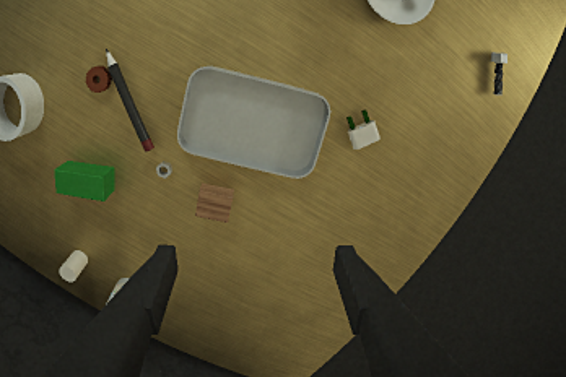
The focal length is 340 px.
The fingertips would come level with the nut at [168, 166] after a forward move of 30 centimeters.
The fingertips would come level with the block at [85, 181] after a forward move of 26 centimeters.
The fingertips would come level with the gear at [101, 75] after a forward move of 30 centimeters.
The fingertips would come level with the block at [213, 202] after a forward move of 28 centimeters.
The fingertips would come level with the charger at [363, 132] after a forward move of 30 centimeters.
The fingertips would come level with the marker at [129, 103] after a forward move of 30 centimeters.
